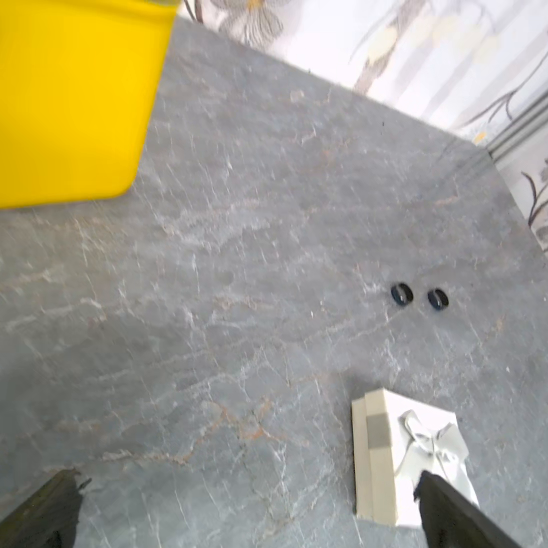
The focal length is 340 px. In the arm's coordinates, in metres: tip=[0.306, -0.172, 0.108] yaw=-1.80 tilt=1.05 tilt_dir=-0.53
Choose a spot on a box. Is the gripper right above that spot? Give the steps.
Box: pixel (409, 452)
Spot straight below the gripper: (157, 491)
Offset right in the image ≈ 0.145 m
Offset up in the image ≈ 0.020 m
Image right, in the arm's axes = (cos(yaw), sin(yaw)) = (cos(-1.80), sin(-1.80)) = (-0.227, -0.974)
Image up, in the arm's axes = (-sin(yaw), cos(yaw)) = (0.974, -0.227)
Move = offset right · image right + offset up · image up = 0.145 · (-0.227, -0.974) + 0.020 · (0.974, -0.227) = (-0.013, -0.146) m
New position = tip + move = (0.306, -0.172) + (-0.013, -0.146) = (0.293, -0.318) m
Length of the move = √((-0.013)² + (-0.146)²) = 0.147 m
Lined up (within 0.02 m)? 0.147 ≥ 0.02, so no
